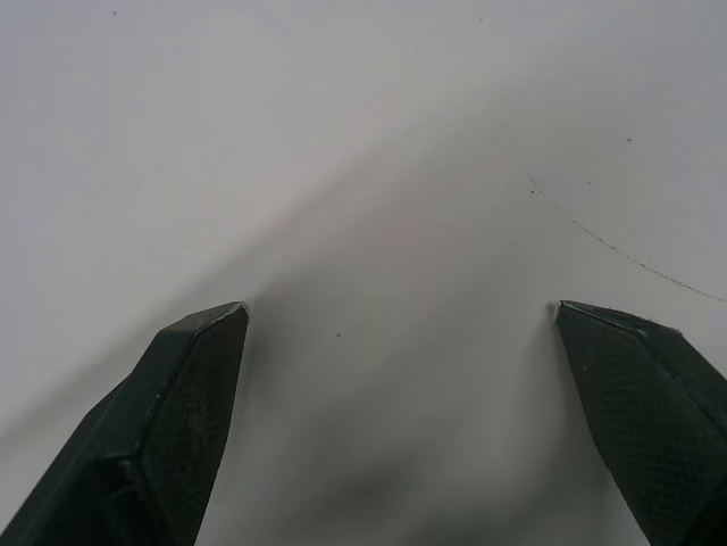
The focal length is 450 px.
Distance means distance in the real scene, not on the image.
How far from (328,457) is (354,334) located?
2.8 centimetres

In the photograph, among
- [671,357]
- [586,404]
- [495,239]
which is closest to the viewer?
[671,357]

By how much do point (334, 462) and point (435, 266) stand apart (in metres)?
0.052

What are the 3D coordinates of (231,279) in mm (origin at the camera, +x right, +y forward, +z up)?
(-34, 116, -2)

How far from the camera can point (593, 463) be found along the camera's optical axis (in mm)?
98

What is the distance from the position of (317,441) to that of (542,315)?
6.1 centimetres

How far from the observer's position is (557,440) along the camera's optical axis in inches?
3.94

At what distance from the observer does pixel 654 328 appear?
0.243 feet

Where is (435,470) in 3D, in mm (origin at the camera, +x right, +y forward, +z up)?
(16, 100, -44)

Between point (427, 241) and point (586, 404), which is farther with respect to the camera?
point (427, 241)

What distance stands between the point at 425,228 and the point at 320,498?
0.069m

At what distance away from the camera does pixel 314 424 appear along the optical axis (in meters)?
0.103

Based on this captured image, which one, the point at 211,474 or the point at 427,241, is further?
the point at 427,241

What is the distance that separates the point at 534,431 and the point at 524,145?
0.074 meters

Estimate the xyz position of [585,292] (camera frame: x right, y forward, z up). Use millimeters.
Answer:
(55, 110, -5)

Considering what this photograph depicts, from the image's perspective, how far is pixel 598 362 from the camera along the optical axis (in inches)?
3.31

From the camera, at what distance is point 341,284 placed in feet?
0.372

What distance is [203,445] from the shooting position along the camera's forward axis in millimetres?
74

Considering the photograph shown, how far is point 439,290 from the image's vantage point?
112 millimetres

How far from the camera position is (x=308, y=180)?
0.407 ft

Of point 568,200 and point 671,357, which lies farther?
point 568,200

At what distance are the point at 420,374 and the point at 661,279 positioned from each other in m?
0.065

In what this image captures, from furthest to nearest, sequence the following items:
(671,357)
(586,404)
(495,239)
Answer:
(495,239), (586,404), (671,357)
